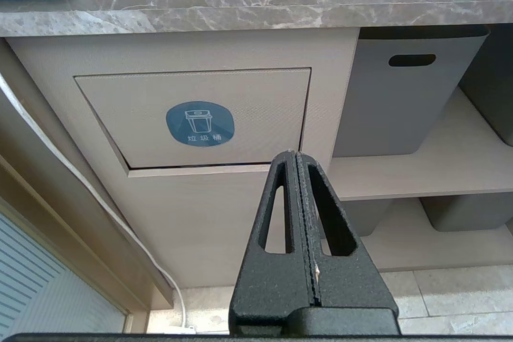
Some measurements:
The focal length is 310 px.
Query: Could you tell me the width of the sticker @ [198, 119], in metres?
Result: roughly 0.100 m
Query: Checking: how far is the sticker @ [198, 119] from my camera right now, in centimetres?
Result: The depth is 46.3 cm.
